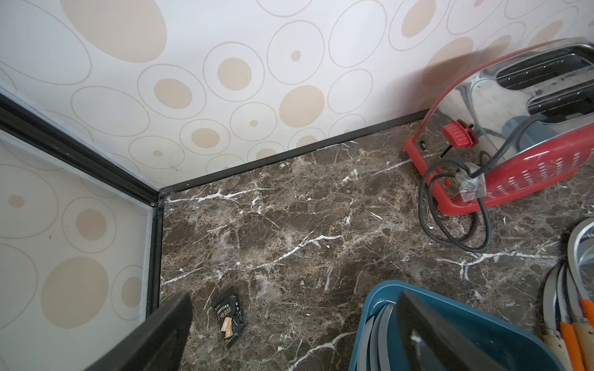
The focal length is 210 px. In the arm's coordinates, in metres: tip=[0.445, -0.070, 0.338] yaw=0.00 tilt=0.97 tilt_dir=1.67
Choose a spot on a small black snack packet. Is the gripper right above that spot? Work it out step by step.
Small black snack packet: pixel (230, 317)
Where the gripper would land: (319, 303)
Offset right in the picture ≈ -0.158 m
Offset up in the picture ≈ -0.021 m
Picture right, in the arm's axes = (cos(yaw), sin(yaw)) = (cos(0.00), sin(0.00)) = (1.000, 0.000)
Picture up, in the arm's axes = (-sin(yaw), cos(yaw)) = (0.000, 1.000)
Move = offset right × picture right + offset up × picture up = -0.158 × (1.000, 0.000) + (-0.021) × (0.000, 1.000) = (-0.158, -0.021) m
Goal = tip + move = (0.445, -0.070) + (-0.158, -0.021) = (0.287, -0.091) m
Distance to move = √((-0.158)² + (-0.021)²) = 0.159 m
Lined up (within 0.02 m)? 0.159 ≥ 0.02, so no
